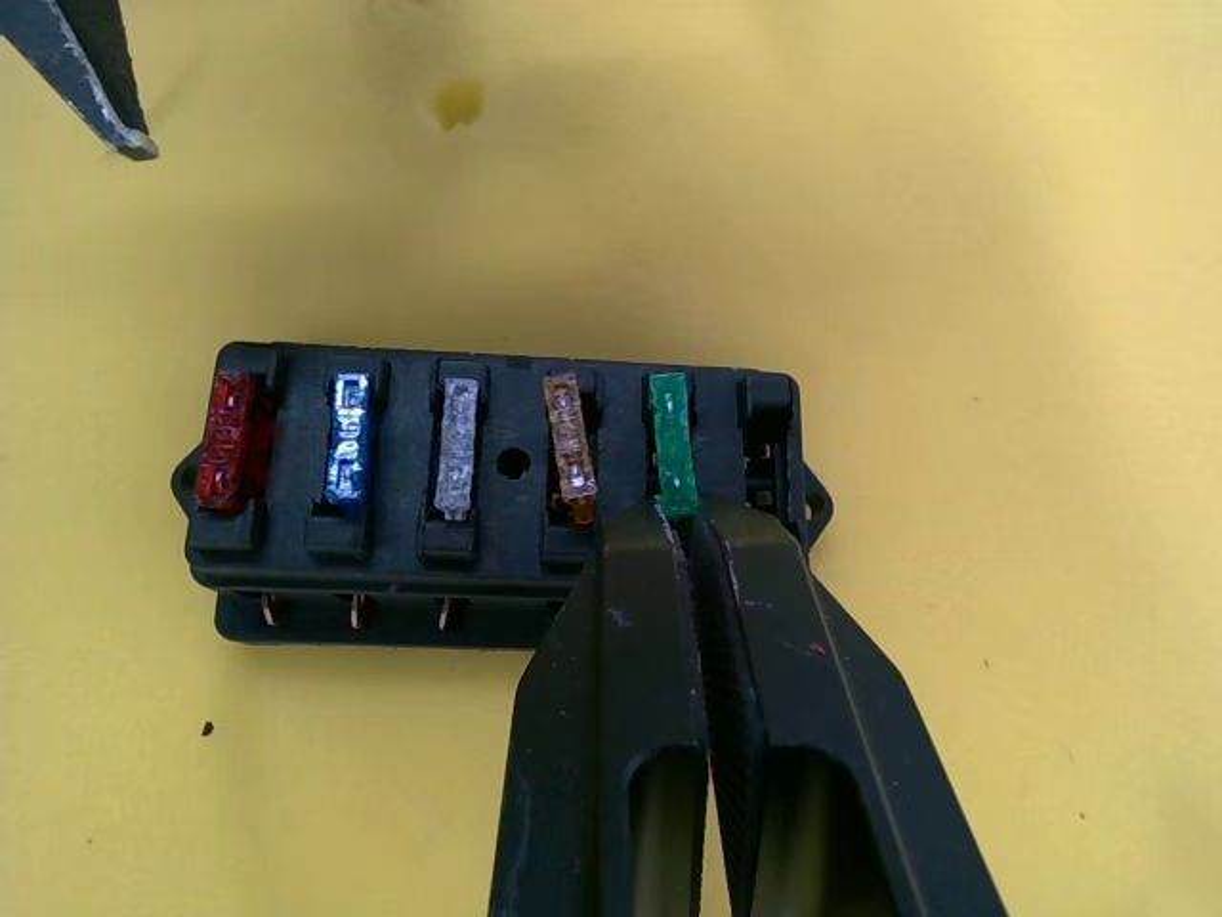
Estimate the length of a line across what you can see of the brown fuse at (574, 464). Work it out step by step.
True span ≈ 2.2 cm
Endpoints: (560, 375), (584, 524)
Span in pixels = sqrt((584 - 560)^2 + (524 - 375)^2) = 151 px
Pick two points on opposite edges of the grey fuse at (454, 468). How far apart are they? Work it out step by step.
True span ≈ 2.1 cm
Endpoints: (450, 520), (463, 379)
Span in pixels = sqrt((463 - 450)^2 + (520 - 379)^2) = 142 px
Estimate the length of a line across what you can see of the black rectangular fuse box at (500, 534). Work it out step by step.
True span ≈ 4.6 cm
Endpoints: (498, 647), (505, 355)
Span in pixels = sqrt((505 - 498)^2 + (647 - 355)^2) = 292 px
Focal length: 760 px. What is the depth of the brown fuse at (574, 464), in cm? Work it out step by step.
Distance = focal length * true span / span in pixels = 760 * 2.2 / 151 = 11.1 cm
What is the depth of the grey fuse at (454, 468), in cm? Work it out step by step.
Distance = focal length * true span / span in pixels = 760 * 2.1 / 142 = 11.2 cm
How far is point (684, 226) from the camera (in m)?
0.15
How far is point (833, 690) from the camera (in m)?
0.06
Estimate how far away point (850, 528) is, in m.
0.14
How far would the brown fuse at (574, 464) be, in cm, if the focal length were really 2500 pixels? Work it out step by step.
Distance = focal length * true span / span in pixels = 2500 * 2.2 / 151 = 36.4 cm
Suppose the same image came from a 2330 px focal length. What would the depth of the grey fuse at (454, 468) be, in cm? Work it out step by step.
Distance = focal length * true span / span in pixels = 2330 * 2.1 / 142 = 34.5 cm
